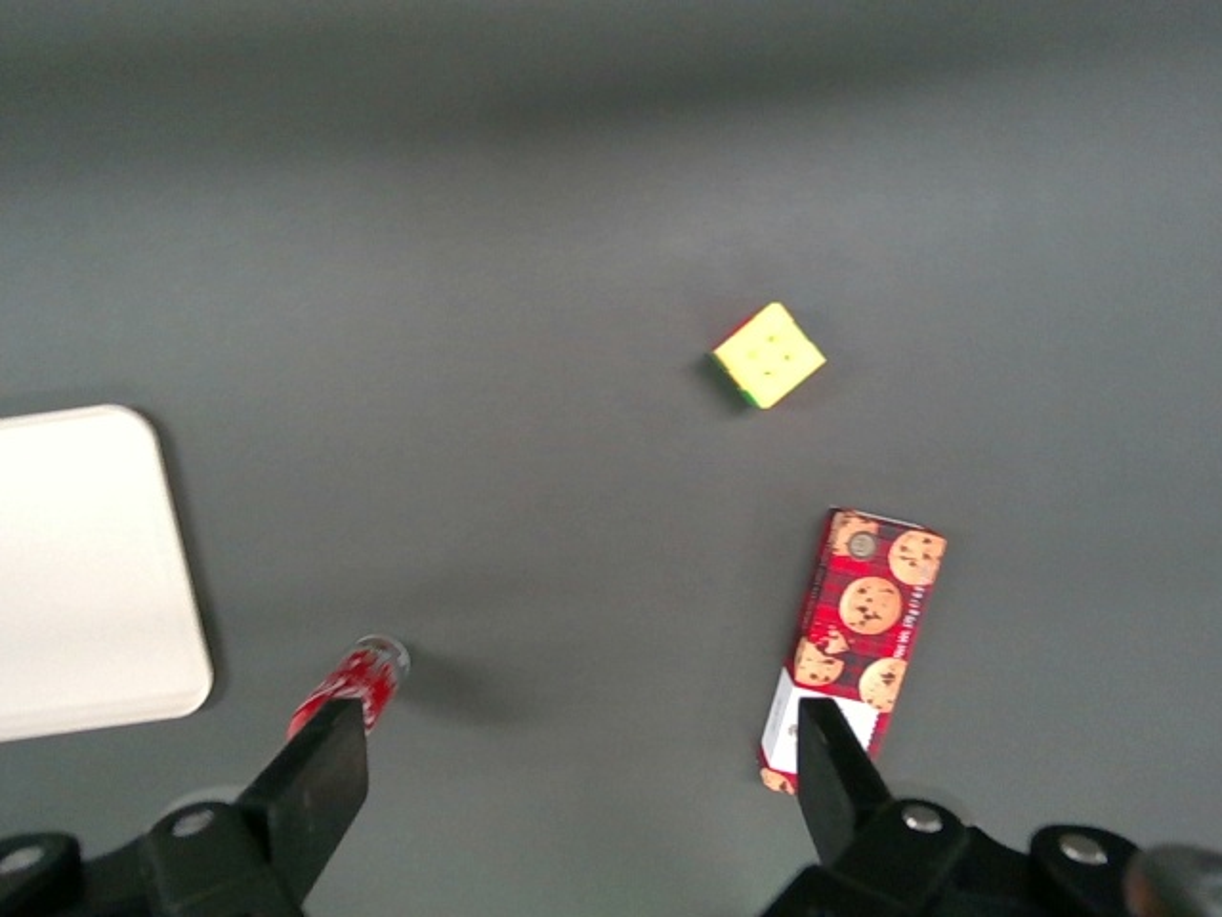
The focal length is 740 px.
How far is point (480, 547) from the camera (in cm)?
61.1
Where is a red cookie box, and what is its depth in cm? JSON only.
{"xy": [875, 564], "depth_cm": 57.3}
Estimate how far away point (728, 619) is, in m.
0.622
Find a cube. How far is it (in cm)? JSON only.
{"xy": [766, 354], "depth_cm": 53.2}
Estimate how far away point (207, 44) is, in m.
0.548
